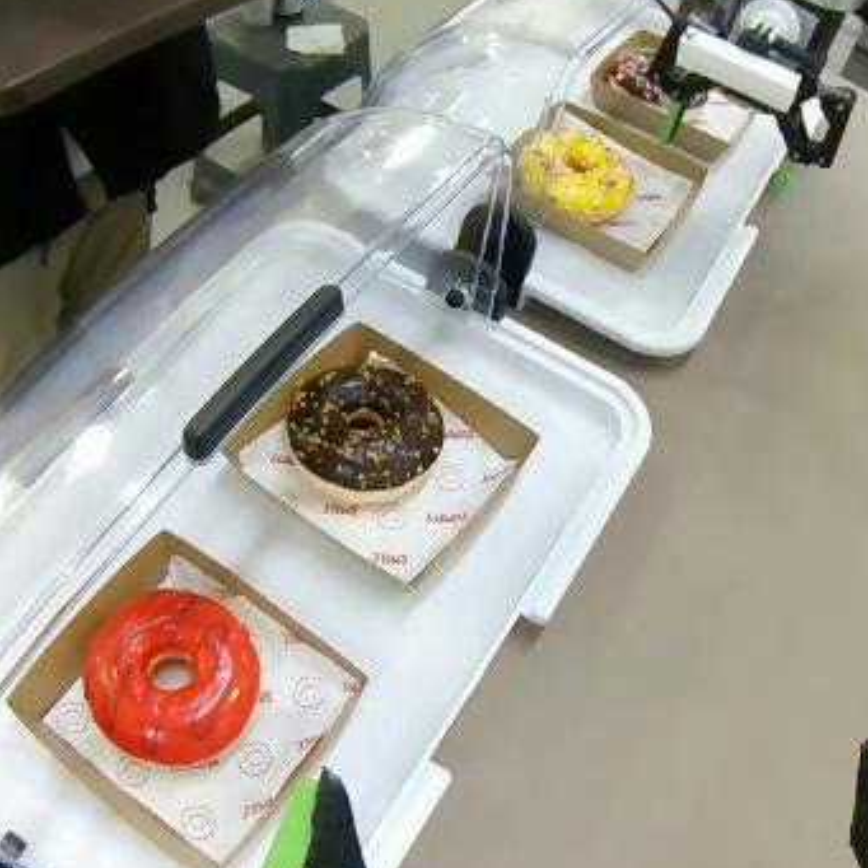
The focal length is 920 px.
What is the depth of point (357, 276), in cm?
39.2
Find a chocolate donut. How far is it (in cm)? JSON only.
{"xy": [362, 423], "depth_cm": 52.9}
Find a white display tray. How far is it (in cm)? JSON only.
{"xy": [426, 645], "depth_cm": 50.1}
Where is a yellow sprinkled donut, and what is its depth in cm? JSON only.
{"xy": [566, 164], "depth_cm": 69.9}
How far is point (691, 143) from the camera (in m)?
0.755
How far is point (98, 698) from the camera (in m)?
0.420
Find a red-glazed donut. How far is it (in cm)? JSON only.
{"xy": [159, 724], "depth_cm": 41.8}
